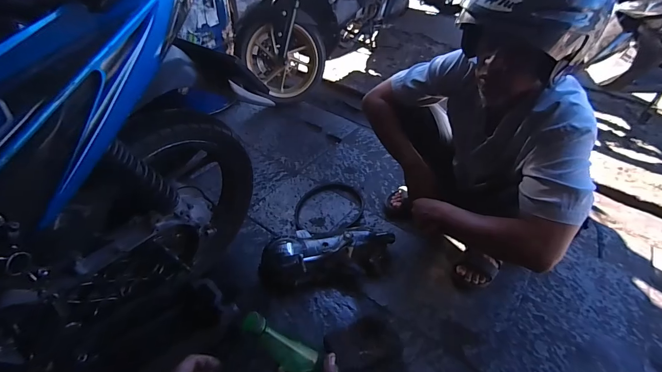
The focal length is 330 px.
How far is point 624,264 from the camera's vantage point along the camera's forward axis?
3.365 feet

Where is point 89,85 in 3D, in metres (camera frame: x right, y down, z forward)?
(-0.310, -0.129, 0.429)

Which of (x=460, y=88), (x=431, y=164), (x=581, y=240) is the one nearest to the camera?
(x=460, y=88)

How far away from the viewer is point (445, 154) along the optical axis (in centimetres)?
96.3

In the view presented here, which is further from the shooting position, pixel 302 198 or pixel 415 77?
pixel 302 198

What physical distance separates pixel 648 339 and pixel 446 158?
68.7 cm

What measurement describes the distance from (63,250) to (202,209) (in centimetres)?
28.9

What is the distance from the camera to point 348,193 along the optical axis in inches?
49.03

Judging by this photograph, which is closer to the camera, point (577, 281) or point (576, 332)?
point (576, 332)

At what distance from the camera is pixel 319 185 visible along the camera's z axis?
1273 millimetres

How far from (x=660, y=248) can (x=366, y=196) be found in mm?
974

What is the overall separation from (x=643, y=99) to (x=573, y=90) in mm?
1612

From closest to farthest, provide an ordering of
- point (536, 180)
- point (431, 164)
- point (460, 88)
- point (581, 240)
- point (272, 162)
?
point (536, 180), point (460, 88), point (431, 164), point (581, 240), point (272, 162)

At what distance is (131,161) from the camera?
0.557 meters

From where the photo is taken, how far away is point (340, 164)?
1.369 meters

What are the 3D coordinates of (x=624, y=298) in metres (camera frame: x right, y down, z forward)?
(0.824, 0.317, 0.935)

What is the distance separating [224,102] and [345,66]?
0.869 m

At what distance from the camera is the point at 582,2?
0.553 meters

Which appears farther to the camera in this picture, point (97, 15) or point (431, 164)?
point (431, 164)

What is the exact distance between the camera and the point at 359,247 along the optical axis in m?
0.991

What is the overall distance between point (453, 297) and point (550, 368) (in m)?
0.261

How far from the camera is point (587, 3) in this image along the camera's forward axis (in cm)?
55.0

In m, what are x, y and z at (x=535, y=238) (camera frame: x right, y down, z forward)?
(0.385, 0.099, 0.627)
